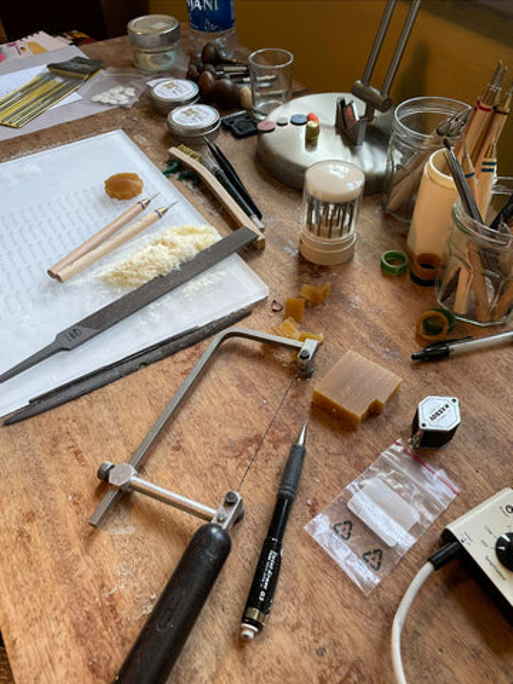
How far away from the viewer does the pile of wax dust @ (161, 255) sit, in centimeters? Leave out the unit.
52.8

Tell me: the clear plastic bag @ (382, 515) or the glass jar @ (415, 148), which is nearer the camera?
clear plastic bag

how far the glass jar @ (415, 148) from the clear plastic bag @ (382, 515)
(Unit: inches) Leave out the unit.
10.6

